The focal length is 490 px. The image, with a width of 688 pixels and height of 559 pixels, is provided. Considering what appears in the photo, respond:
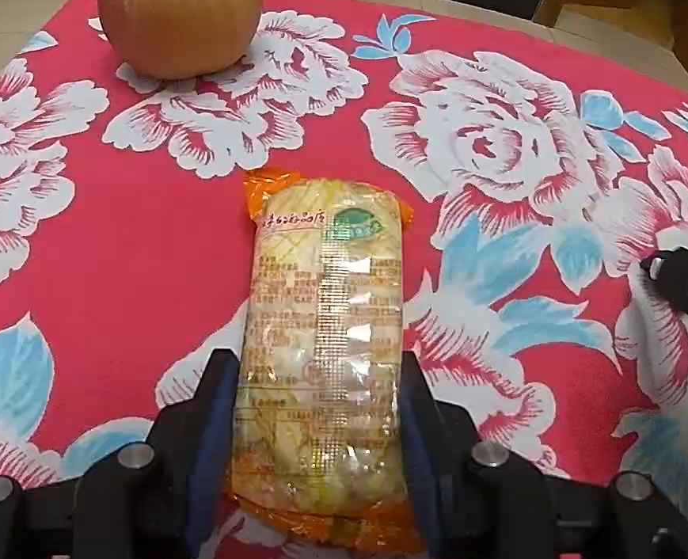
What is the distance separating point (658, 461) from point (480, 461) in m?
0.104

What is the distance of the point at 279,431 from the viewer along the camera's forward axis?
106 millimetres

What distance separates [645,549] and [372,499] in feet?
0.205

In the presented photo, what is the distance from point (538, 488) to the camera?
0.072 m

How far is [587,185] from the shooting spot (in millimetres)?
197

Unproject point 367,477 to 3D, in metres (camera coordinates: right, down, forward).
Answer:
(0.006, 0.045, 0.104)

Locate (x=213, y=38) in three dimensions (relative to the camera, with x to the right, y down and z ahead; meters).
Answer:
(-0.051, -0.095, 0.171)

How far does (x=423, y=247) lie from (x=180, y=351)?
86 millimetres

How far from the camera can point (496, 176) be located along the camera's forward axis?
0.190 metres

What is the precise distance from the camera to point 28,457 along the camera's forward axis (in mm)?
104

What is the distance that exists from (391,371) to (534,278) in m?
0.080

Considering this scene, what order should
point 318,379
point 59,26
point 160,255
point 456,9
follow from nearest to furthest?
1. point 318,379
2. point 160,255
3. point 59,26
4. point 456,9

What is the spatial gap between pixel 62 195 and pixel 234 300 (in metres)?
0.077

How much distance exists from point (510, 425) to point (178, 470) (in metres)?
0.097

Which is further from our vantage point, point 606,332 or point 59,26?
point 59,26

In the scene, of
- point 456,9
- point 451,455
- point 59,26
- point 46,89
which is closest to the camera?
point 451,455

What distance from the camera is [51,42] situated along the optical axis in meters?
0.201

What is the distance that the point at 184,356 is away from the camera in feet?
0.425

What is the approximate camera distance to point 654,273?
16.5 cm

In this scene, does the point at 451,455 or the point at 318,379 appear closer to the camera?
the point at 451,455

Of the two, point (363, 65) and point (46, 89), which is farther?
point (363, 65)

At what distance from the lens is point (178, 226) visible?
0.152 m

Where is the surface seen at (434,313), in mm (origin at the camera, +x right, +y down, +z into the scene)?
(28, 11, 151)
